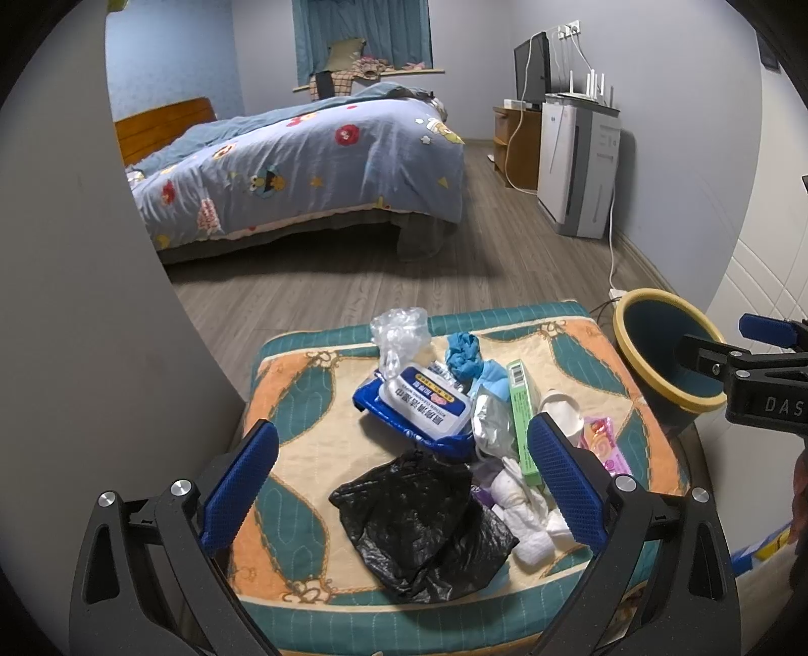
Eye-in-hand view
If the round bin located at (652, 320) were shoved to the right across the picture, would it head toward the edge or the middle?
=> The edge.
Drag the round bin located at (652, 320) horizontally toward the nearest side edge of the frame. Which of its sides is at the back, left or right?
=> Left.
